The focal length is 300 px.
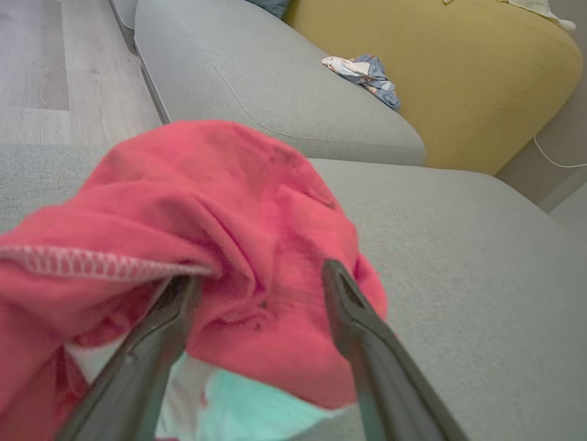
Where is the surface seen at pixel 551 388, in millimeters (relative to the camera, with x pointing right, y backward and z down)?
(241, -302, 157)

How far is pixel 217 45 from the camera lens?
2.422 feet

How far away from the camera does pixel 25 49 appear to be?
1.013 m

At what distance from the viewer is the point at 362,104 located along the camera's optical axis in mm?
753

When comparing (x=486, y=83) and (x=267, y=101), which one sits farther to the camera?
(x=486, y=83)

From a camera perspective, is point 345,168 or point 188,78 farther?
point 188,78

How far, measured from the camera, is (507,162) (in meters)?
0.987

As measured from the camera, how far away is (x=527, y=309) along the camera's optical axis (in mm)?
382

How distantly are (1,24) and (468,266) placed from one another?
1.793 m

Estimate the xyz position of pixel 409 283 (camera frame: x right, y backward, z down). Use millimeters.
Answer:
(115, -321, 64)

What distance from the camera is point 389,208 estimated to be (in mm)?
427

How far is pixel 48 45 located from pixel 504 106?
1.592 meters

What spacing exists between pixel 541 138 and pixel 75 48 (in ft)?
5.624

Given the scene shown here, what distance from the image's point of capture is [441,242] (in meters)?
0.415

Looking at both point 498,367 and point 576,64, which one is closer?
point 498,367

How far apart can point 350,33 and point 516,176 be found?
2.341 feet

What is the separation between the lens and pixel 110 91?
103.7cm

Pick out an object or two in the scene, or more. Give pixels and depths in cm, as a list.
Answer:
- seat (479, 276): 39.0 cm
